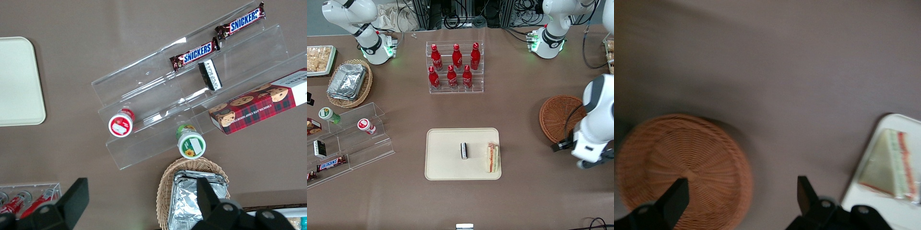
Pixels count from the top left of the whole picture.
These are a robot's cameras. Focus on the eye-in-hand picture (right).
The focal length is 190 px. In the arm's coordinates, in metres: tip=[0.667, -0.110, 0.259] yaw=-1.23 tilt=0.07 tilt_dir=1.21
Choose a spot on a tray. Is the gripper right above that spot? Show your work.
Tray: pixel (902, 208)
Where the gripper would land: (768, 126)
Gap right in the picture ≈ 0.310 m
Gap up in the picture ≈ -0.198 m
Picture right, in the arm's axes = (cos(yaw), sin(yaw)) = (cos(-1.23), sin(-1.23)) = (0.334, -0.942)
Picture up, in the arm's axes = (-sin(yaw), cos(yaw)) = (0.942, 0.334)
Move = gap right × picture right + gap up × picture up = 0.310 × (0.334, -0.942) + (-0.198) × (0.942, 0.334) = (-0.083, -0.358) m
Target = tip + move = (0.667, -0.110) + (-0.083, -0.358) = (0.584, -0.468) m
Distance to move = √((-0.083)² + (-0.358)²) = 0.367 m
Lined up (within 0.02 m)? 0.367 ≥ 0.02, so no
